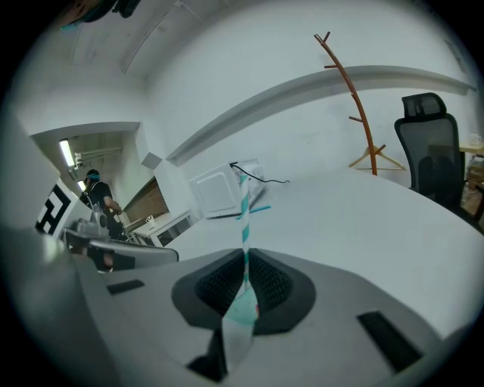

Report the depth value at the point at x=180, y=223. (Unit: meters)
Estimated at 1.60 meters.
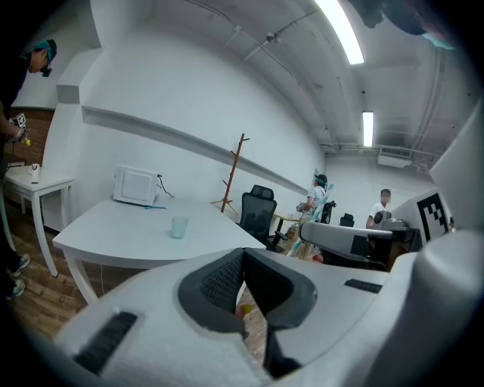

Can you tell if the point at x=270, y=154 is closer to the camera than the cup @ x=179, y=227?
nope
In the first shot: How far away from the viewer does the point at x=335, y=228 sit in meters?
The camera is 0.23 meters from the point at x=335, y=228.
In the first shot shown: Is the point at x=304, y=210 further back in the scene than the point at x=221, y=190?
nope
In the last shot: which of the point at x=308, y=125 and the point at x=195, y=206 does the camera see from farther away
The point at x=308, y=125, it's more distant.
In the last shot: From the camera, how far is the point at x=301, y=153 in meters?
Somewhere near 2.53 meters.
